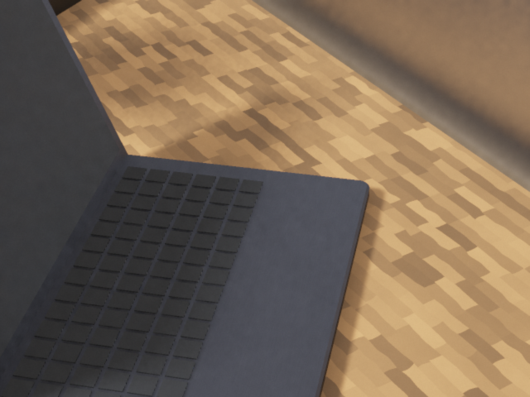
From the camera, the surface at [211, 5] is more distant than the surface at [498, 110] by 0.232 m.
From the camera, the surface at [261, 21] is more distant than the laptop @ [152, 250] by 0.326 m.
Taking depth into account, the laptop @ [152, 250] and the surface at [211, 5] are 0.428 m apart.
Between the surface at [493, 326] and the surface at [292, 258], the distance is 0.149 m.
